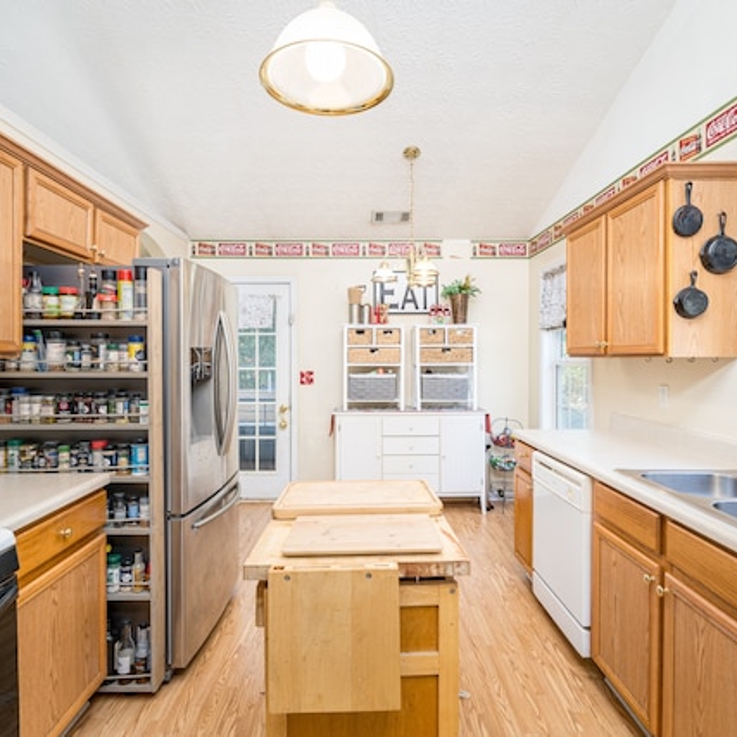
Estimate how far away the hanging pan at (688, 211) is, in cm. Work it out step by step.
Endpoints: (693, 185), (675, 234)
Physical span ~ 22.6 cm
Span in the image = sqrt((693 - 675)**2 + (234 - 185)**2) = 52 px
Focal length ~ 480 px
Distance from the camera = focal length * physical span / span in the image = 480 * 22.6 / 52 = 208.6 cm
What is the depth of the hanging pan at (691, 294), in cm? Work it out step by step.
Endpoints: (697, 272), (673, 308)
Physical span ~ 18.8 cm
Span in the image = sqrt((697 - 673)**2 + (308 - 272)**2) = 43 px
Distance from the camera = focal length * physical span / span in the image = 480 * 18.8 / 43 = 209.9 cm
